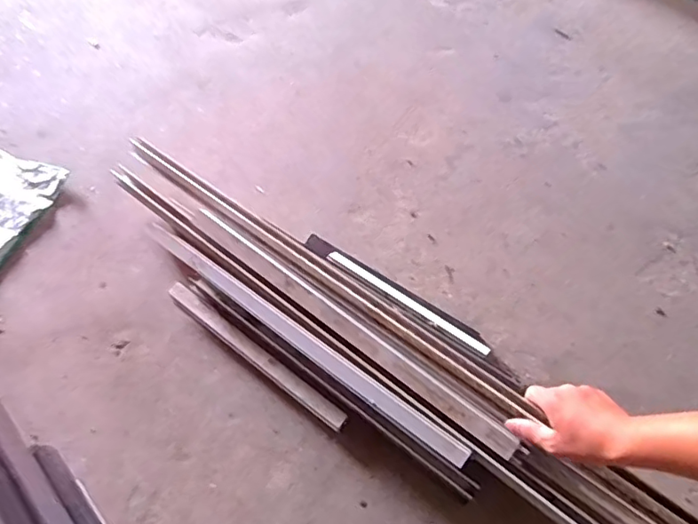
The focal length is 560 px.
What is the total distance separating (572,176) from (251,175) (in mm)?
558

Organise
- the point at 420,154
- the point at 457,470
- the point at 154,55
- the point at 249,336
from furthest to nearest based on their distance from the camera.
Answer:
the point at 154,55 → the point at 420,154 → the point at 249,336 → the point at 457,470

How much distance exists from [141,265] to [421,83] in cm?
61.4

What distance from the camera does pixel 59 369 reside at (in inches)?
31.88

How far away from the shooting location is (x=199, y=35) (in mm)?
1174

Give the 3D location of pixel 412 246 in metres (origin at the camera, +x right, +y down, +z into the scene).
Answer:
(0.103, -0.025, 0.910)

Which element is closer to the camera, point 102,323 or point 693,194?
point 102,323

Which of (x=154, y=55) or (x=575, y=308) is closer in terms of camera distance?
(x=575, y=308)

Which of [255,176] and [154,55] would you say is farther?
[154,55]

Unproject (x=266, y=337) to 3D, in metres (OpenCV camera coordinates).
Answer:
(-0.115, 0.105, 0.788)

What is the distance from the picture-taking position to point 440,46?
1.138 m

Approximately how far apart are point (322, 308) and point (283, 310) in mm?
61

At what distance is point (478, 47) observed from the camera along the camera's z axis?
1145mm

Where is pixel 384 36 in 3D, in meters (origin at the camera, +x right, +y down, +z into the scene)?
(0.072, -0.463, 1.161)

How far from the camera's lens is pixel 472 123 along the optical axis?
40.97 inches

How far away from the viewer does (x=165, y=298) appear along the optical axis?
868 mm

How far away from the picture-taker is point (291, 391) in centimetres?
77.8

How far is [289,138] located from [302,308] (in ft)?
1.211

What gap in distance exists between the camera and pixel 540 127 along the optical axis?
1034 millimetres

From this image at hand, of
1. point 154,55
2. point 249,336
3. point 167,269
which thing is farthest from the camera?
point 154,55

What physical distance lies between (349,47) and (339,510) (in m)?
0.864

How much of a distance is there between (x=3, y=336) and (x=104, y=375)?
17.7 centimetres

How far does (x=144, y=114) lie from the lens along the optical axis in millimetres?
1059
